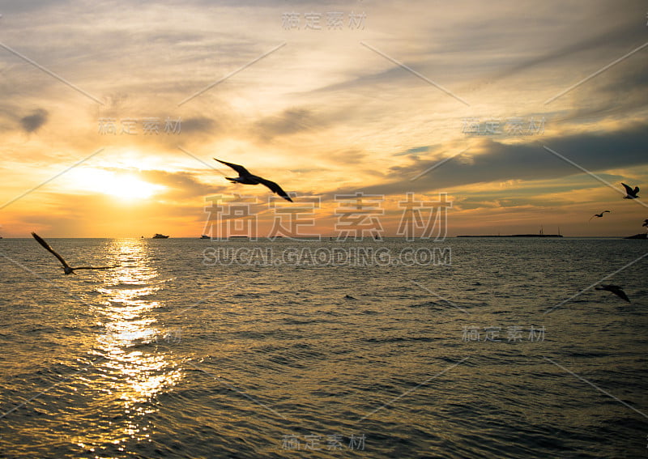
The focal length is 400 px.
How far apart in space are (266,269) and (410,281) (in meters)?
30.9

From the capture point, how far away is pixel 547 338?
22094mm

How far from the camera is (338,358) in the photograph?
17.9m

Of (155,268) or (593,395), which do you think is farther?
(155,268)

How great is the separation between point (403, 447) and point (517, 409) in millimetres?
4803

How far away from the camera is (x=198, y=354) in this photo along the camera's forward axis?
18.3 m

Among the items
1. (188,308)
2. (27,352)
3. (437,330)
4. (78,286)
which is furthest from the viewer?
(78,286)

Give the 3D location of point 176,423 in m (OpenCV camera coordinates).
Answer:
(-4.36, 5.73, 11.77)

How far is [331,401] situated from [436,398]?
11.9 feet

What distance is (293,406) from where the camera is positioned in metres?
13.0

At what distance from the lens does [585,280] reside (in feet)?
180

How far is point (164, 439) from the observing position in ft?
35.7

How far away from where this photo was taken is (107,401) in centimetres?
1310

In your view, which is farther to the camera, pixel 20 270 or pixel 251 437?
pixel 20 270

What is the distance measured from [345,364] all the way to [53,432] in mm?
10292

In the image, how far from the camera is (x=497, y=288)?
43875 millimetres

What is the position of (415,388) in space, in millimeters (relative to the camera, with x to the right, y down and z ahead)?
(3331, 5803, 14602)

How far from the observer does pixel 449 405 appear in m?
13.2

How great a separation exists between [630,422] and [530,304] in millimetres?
22366

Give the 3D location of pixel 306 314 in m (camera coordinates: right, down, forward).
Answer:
(-1.23, 6.00, 28.20)

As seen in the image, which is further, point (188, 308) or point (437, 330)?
point (188, 308)

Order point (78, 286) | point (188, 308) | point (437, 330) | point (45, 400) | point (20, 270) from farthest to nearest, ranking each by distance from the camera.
point (20, 270)
point (78, 286)
point (188, 308)
point (437, 330)
point (45, 400)

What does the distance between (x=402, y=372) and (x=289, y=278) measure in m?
41.8
